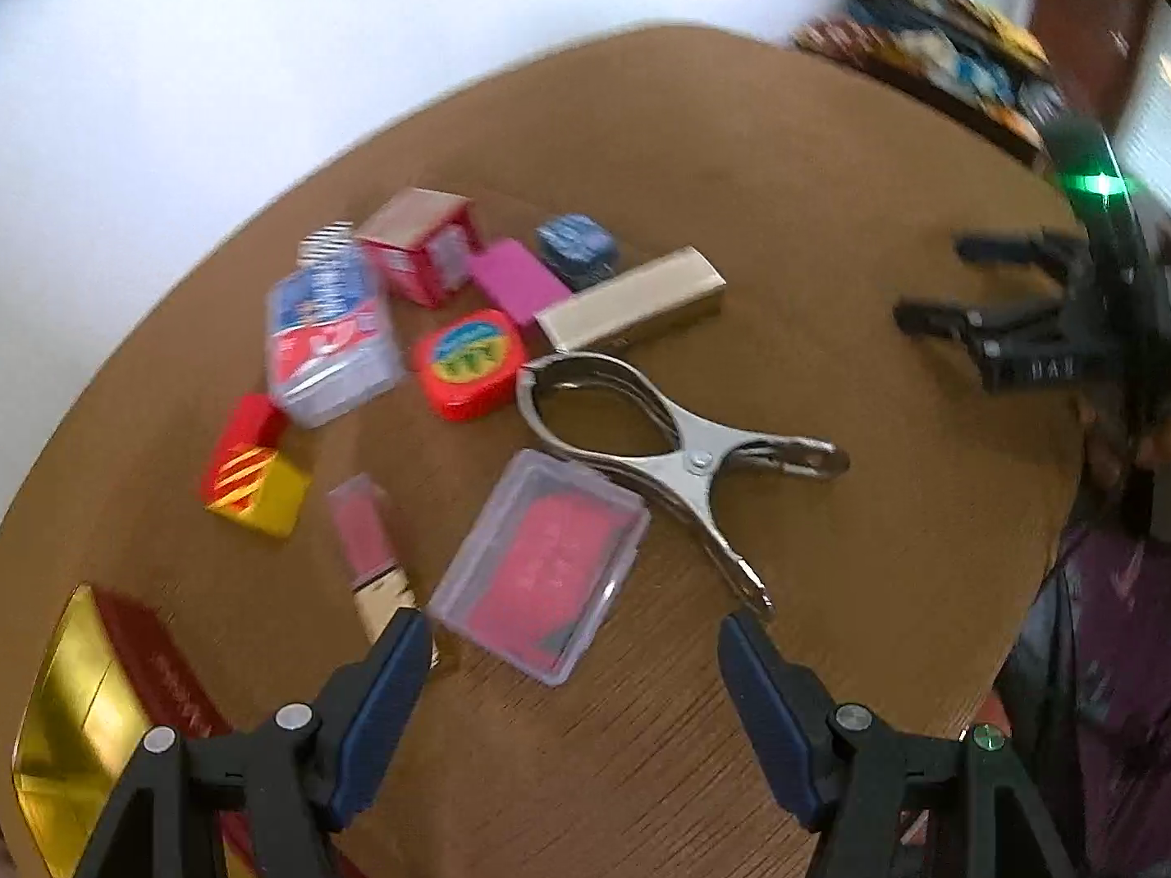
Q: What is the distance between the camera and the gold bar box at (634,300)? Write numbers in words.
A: Twenty centimetres
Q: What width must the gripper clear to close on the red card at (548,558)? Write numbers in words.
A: Three centimetres
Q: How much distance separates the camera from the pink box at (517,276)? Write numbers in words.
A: Twenty-two centimetres
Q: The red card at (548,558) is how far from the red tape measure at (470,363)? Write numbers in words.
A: Nine centimetres
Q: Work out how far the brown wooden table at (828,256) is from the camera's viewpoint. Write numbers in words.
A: Twenty-three centimetres
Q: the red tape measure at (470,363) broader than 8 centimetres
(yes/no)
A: No
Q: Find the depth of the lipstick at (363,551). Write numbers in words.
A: Seventeen centimetres
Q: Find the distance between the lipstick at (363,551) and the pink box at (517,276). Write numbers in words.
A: Fourteen centimetres
